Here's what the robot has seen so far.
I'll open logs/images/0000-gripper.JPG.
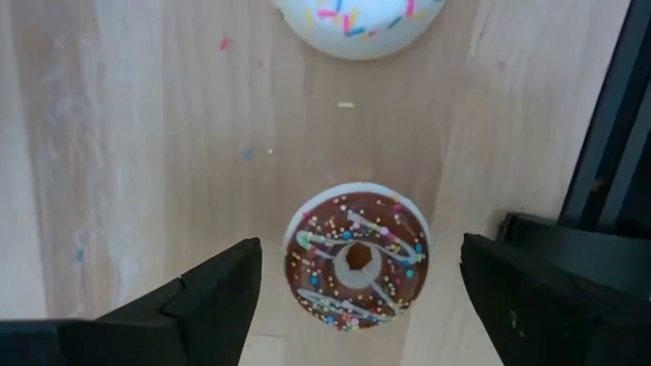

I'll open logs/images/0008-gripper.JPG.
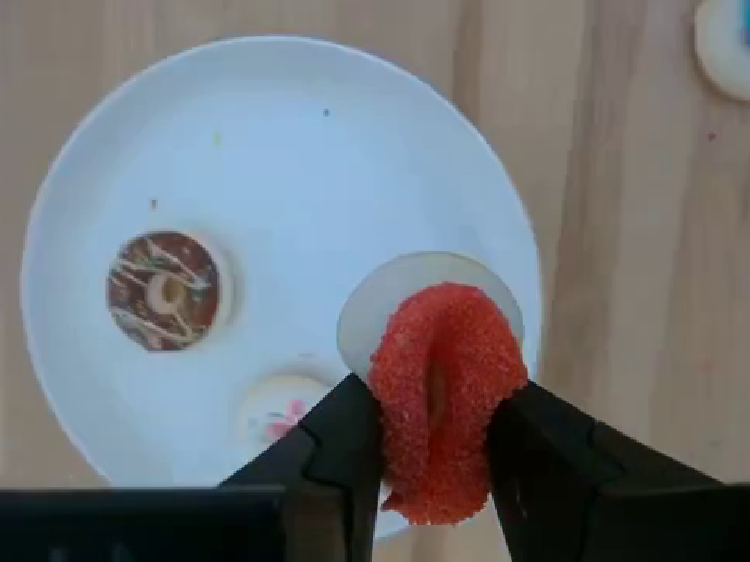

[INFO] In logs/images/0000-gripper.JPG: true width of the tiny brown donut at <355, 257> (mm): 45
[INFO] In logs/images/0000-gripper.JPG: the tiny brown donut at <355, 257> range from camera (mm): 107
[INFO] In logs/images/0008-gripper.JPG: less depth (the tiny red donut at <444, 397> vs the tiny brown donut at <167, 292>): tiny red donut
